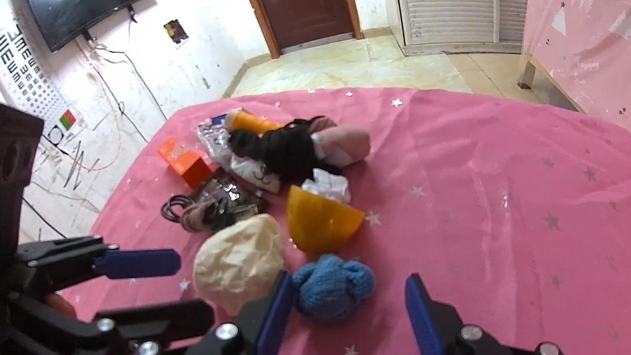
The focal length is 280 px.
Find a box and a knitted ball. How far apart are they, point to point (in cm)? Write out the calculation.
Box: pixel (183, 161), depth ≈ 20.6 cm
Knitted ball: pixel (333, 286), depth ≈ 11.6 cm
Difference in the image plane ≈ 15.8 cm
Depth difference = 20.6 - 11.6 = 9.0 cm
Total distance = √(difference in the image plane² + depth difference²) = √(15.8² + 9.0²) = 18.2 cm
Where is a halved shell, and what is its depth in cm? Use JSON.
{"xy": [321, 222], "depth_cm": 13.5}
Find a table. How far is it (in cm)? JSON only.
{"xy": [500, 202], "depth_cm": 15.1}
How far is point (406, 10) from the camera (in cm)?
151.5
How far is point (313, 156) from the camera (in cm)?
16.4
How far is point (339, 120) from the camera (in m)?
0.226
